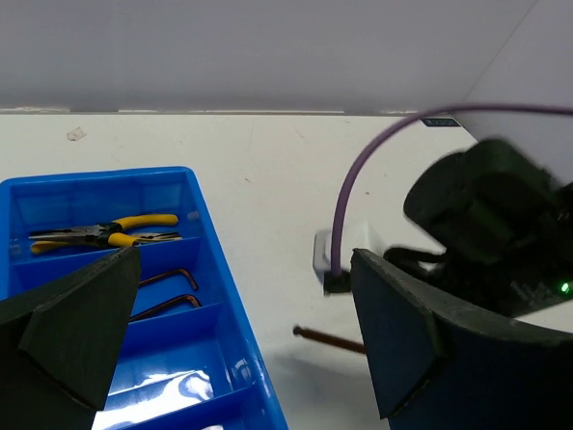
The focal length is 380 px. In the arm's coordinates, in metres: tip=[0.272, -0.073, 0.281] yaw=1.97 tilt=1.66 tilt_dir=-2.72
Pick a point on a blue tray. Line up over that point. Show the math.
Blue tray: at (192, 378)
Going straight down, the gripper lands at: (181, 424)
Gap right in the image ≈ 0.007 m
Gap up in the image ≈ 0.052 m
Image right, in the arm's axes = (cos(yaw), sin(yaw)) = (cos(1.97), sin(1.97)) = (-0.389, 0.921)
Image up, in the arm's axes = (-sin(yaw), cos(yaw)) = (-0.921, -0.389)
Move = gap right × image right + gap up × image up = 0.007 × (-0.389, 0.921) + 0.052 × (-0.921, -0.389) = (-0.051, -0.014) m
Target = tip + move = (0.272, -0.073) + (-0.051, -0.014) = (0.221, -0.087) m
Length of the move = √((-0.051)² + (-0.014)²) = 0.053 m
Lined up before moving (within 0.02 m)? 0.053 ≥ 0.02, so no
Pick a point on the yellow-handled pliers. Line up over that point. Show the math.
Yellow-handled pliers: at (102, 234)
Going straight down, the gripper lands at: (181, 424)
Gap right in the image ≈ -0.116 m
Gap up in the image ≈ 0.187 m
Image right, in the arm's axes = (cos(yaw), sin(yaw)) = (cos(1.97), sin(1.97)) = (-0.389, 0.921)
Image up, in the arm's axes = (-sin(yaw), cos(yaw)) = (-0.921, -0.389)
Move = gap right × image right + gap up × image up = -0.116 × (-0.389, 0.921) + 0.187 × (-0.921, -0.389) = (-0.127, -0.180) m
Target = tip + move = (0.272, -0.073) + (-0.127, -0.180) = (0.145, -0.253) m
Length of the move = √((-0.127)² + (-0.180)²) = 0.220 m
Lined up before moving (within 0.02 m)? 0.220 ≥ 0.02, so no
